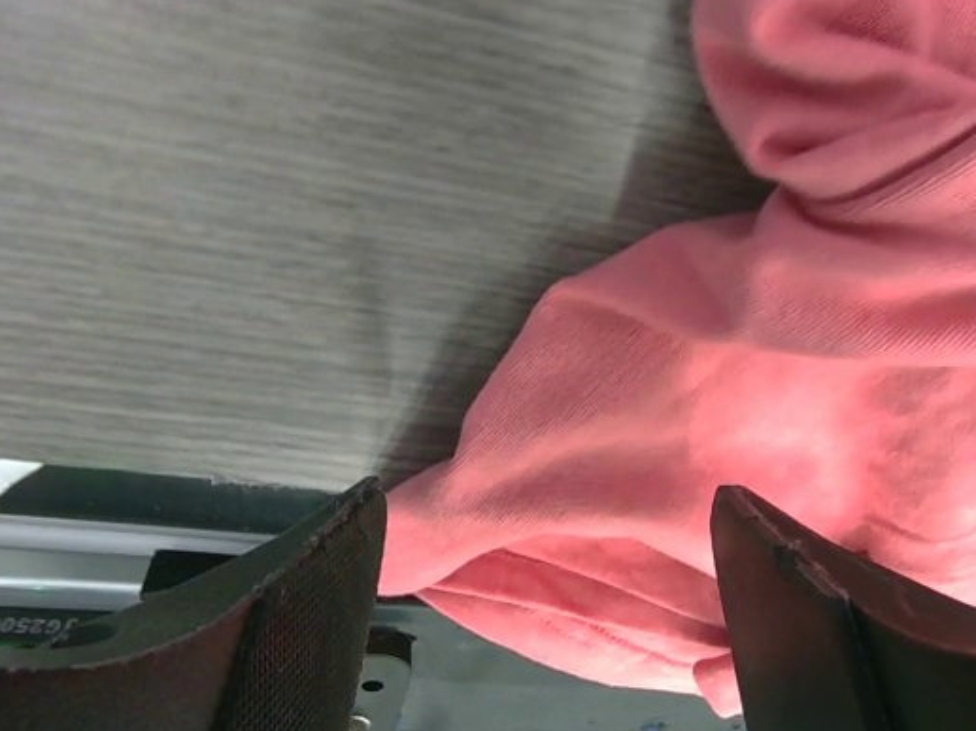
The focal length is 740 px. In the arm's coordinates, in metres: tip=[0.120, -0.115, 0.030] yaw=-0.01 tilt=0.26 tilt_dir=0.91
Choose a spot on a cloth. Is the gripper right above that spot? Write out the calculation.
Cloth: pixel (918, 352)
Where the gripper would land: (549, 479)
Offset right in the image ≈ 0.057 m
Offset up in the image ≈ 0.042 m
Image right, in the arm's axes = (cos(yaw), sin(yaw)) = (cos(-0.01), sin(-0.01)) = (1.000, -0.010)
Image up, in the arm's axes = (-sin(yaw), cos(yaw)) = (0.010, 1.000)
Move = offset right * image right + offset up * image up = 0.057 * (1.000, -0.010) + 0.042 * (0.010, 1.000) = (0.057, 0.041) m
Goal = tip + move = (0.120, -0.115) + (0.057, 0.041) = (0.177, -0.074) m
Length of the move = sqrt(0.057^2 + 0.041^2) = 0.070 m
Lined up (within 0.02 m)? 0.070 >= 0.02, so no
